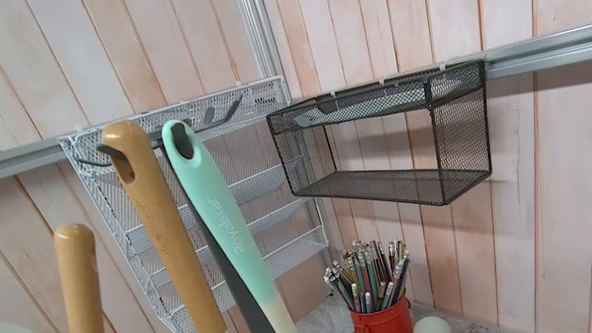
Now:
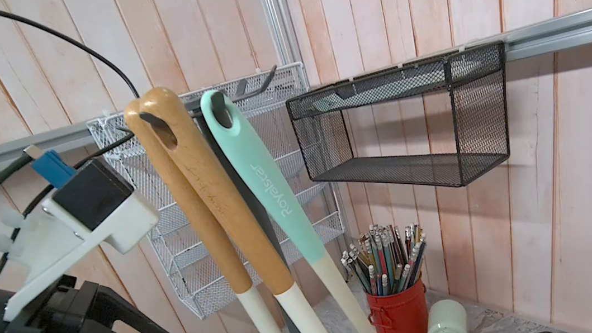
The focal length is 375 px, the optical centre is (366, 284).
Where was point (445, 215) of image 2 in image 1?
[429, 229]
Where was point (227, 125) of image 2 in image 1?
[188, 156]
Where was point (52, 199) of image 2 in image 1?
moved
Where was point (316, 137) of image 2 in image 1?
[299, 150]
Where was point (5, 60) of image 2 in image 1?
out of view
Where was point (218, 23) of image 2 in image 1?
[197, 35]
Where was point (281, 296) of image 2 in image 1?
moved
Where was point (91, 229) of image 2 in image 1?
moved
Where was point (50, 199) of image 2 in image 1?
moved
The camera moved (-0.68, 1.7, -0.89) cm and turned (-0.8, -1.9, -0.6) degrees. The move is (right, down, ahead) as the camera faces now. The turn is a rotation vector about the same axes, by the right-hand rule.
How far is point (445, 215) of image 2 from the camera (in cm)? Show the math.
Same point in image 1: (429, 229)
Lens distortion: small
Corrected for the turn = (429, 229) rotated by (0.8, 1.9, 0.6) degrees = (443, 224)
Shift in y = 224 - 215 = 9 px, too small to triangulate
Depth by eye: about 69.6 cm
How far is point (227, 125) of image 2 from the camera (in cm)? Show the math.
Same point in image 1: (188, 156)
Lens distortion: small, but non-square pixels can throw off triangulation
Depth by eye: about 20.6 cm
